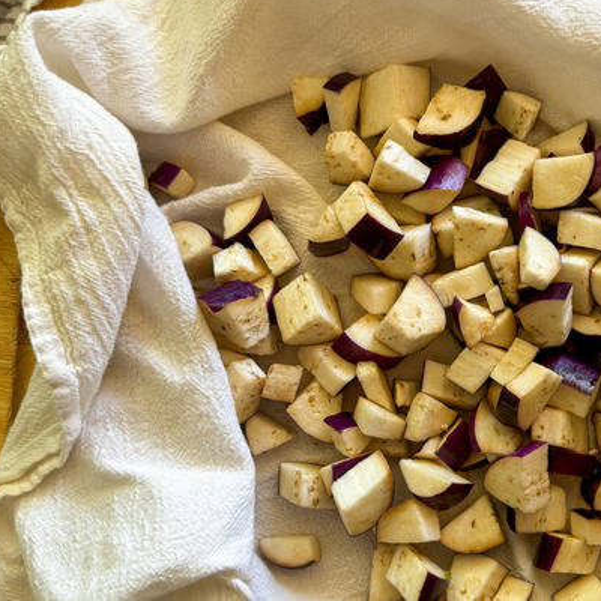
[request] distance camera the eggplant cube with purple skin at (x=364, y=493)
Round it.
[reply] Depth: 42cm.
[request] distance camera pixel (x=193, y=319)
Round it.
[reply] Depth: 43cm.
[request] distance camera pixel (x=537, y=274)
Round it.
[reply] Depth: 41cm.
[request] distance camera pixel (x=170, y=404)
Round it.
[reply] Depth: 43cm.
